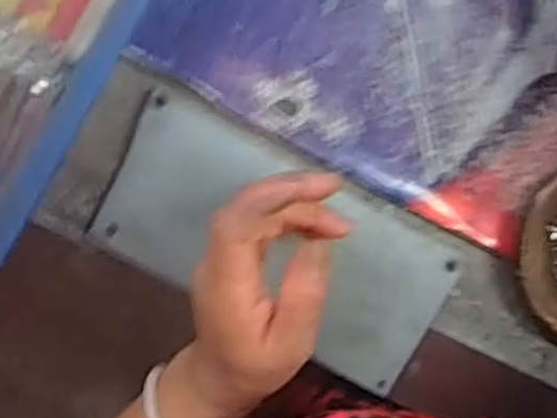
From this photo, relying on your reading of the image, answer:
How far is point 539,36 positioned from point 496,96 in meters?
0.04

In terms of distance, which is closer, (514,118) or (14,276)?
(514,118)

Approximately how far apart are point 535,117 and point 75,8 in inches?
10.37

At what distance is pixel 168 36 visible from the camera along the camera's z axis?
0.43 meters

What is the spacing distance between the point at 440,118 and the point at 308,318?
0.14 meters

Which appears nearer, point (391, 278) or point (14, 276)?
point (391, 278)

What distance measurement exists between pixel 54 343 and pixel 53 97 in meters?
0.82

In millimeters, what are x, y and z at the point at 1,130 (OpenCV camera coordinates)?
(-132, -38, 366)

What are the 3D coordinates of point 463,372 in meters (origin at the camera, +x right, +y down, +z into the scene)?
(0.131, 0.115, 0.558)

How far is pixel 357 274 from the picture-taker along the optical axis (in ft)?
1.47

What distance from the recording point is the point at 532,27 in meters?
0.44

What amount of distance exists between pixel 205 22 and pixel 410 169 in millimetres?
143

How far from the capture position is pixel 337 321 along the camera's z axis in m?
0.45

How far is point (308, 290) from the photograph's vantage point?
37.7 centimetres

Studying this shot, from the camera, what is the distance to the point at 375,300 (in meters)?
0.45

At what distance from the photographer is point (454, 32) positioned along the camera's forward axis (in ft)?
1.43

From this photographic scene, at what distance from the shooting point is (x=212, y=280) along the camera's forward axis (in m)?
0.37

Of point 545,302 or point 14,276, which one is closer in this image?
point 545,302

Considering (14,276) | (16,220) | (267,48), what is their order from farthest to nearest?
(14,276), (267,48), (16,220)

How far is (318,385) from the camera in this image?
50.0 centimetres

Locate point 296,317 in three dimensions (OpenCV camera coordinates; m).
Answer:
(0.009, 0.053, 0.379)

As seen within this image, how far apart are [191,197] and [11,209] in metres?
0.10

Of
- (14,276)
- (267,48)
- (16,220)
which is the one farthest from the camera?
(14,276)
